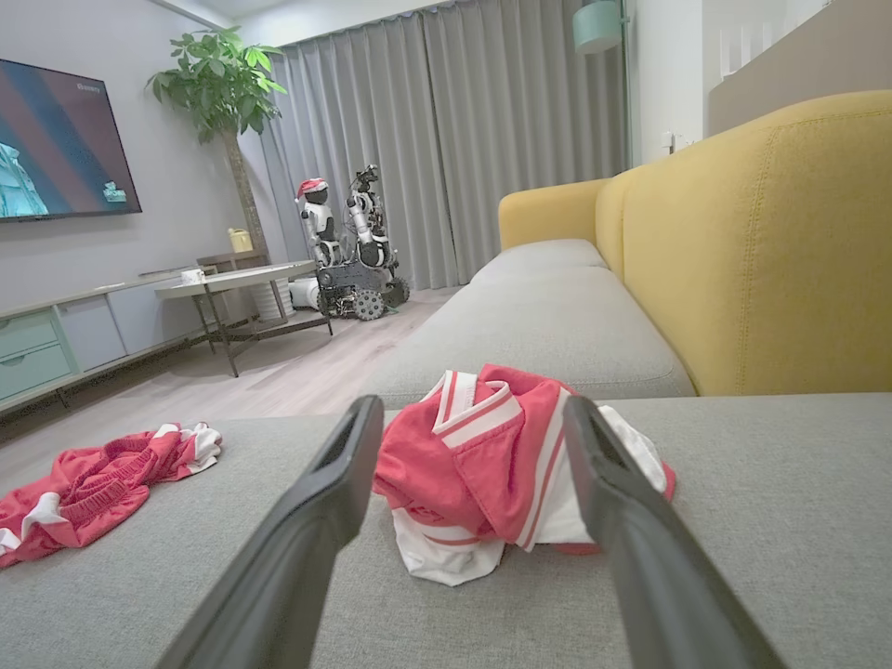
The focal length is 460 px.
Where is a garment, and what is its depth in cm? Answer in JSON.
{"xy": [472, 467], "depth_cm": 26.3}
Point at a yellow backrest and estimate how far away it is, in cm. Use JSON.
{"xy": [811, 230], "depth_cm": 51.9}
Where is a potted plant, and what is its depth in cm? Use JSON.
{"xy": [220, 86], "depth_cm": 293.8}
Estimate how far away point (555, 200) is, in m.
2.756
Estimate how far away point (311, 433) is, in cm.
54.0
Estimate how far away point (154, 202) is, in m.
2.804
